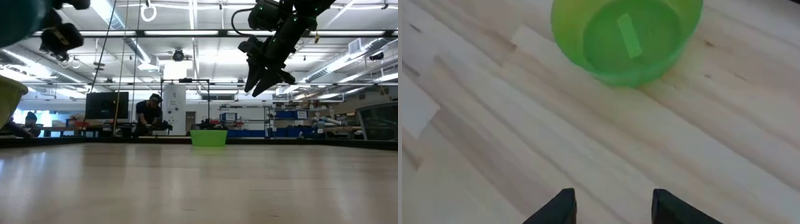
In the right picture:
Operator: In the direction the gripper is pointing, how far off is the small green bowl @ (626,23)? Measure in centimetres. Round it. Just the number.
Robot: 21
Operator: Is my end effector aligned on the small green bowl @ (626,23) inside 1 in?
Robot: No
